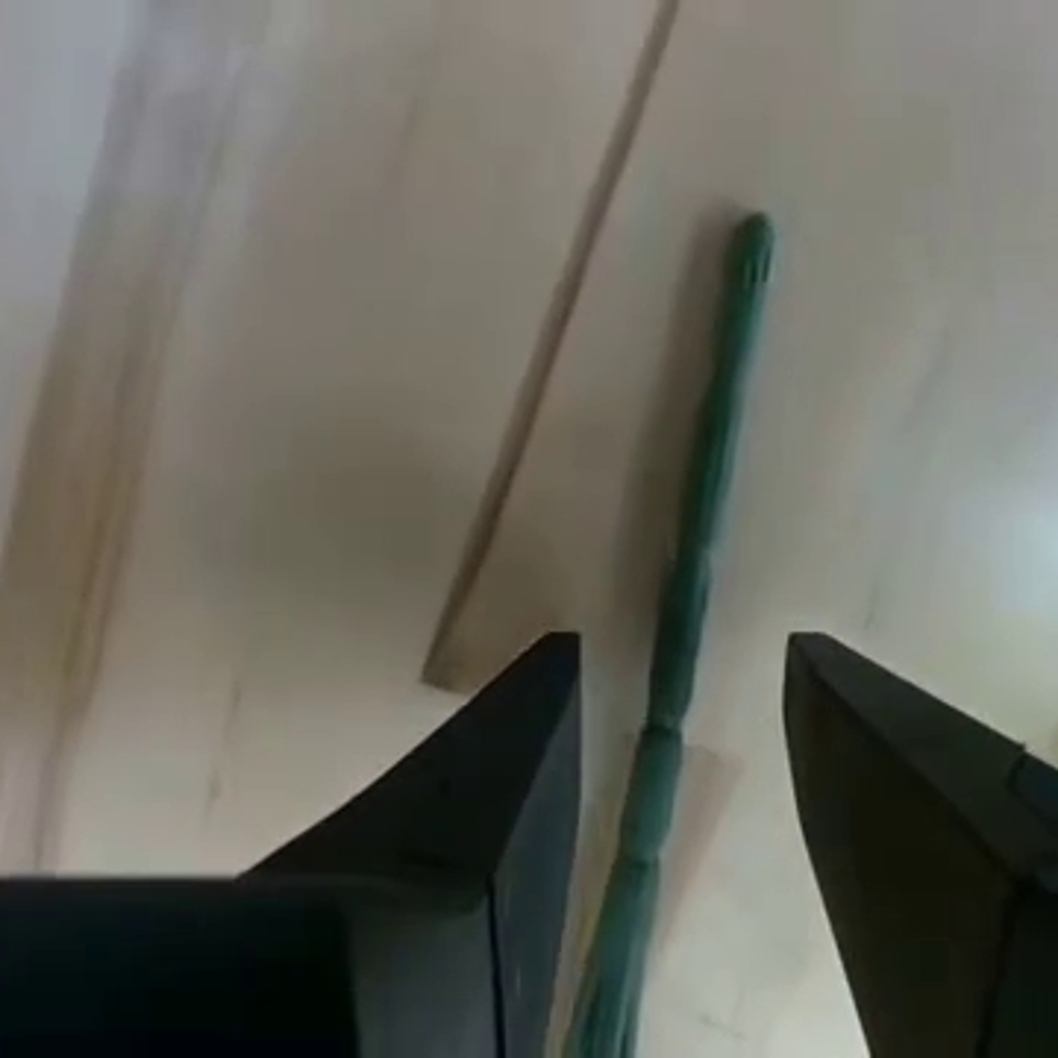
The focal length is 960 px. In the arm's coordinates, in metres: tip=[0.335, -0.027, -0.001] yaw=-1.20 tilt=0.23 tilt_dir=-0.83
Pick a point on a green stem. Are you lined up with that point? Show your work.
Green stem: pixel (683, 589)
Spot straight below the gripper: (689, 660)
Error right in the picture ≈ -0.002 m
Error up in the picture ≈ 0.009 m
Picture right, in the arm's axes = (cos(yaw), sin(yaw)) = (cos(-1.20), sin(-1.20)) = (0.362, -0.932)
Picture up, in the arm's axes = (-sin(yaw), cos(yaw)) = (0.932, 0.362)
Move = error right × picture right + error up × picture up = -0.002 × (0.362, -0.932) + 0.009 × (0.932, 0.362) = (0.008, 0.005) m
Goal = tip + move = (0.335, -0.027) + (0.008, 0.005) = (0.343, -0.022) m
Distance to move = √(0.008² + 0.005²) = 0.009 m
Lined up (within 0.02 m)? 0.009 < 0.02, so yes
